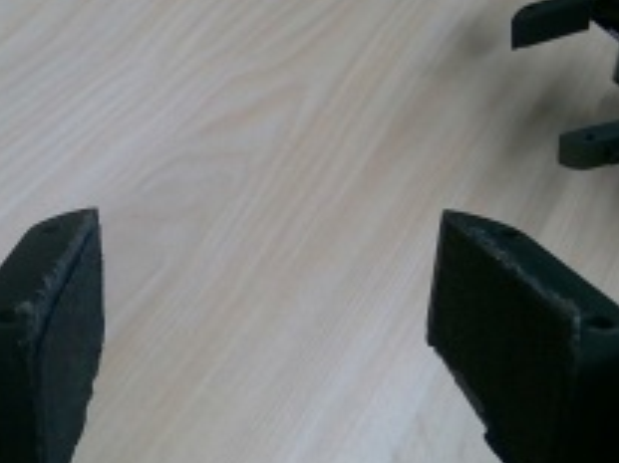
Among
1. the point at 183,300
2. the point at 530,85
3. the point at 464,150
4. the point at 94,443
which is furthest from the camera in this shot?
the point at 530,85

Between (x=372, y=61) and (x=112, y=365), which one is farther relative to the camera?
(x=372, y=61)

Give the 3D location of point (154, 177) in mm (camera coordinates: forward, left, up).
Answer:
(284, 70, 24)

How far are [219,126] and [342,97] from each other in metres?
0.075

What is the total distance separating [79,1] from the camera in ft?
1.004

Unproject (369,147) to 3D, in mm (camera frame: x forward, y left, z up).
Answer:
(342, -29, 43)

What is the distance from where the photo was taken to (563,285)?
82mm

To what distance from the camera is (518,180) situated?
0.375 meters

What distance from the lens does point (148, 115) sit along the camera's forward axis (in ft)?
0.973

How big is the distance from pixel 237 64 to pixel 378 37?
0.306 ft

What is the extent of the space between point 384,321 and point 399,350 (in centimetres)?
1.4

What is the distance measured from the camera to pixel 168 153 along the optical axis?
292 millimetres

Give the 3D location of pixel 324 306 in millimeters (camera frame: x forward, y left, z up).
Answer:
(292, -5, -33)

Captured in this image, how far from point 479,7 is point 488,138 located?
0.336ft

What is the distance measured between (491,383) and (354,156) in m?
0.253

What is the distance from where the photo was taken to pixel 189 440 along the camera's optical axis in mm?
244

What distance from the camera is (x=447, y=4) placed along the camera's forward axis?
1.366 ft

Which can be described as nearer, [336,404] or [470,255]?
[470,255]

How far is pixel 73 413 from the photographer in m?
0.080

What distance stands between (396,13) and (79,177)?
0.731 feet

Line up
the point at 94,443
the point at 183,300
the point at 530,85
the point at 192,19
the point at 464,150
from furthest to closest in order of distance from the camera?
1. the point at 530,85
2. the point at 464,150
3. the point at 192,19
4. the point at 183,300
5. the point at 94,443

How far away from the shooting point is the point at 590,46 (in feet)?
1.496

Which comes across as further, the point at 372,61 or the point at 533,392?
the point at 372,61
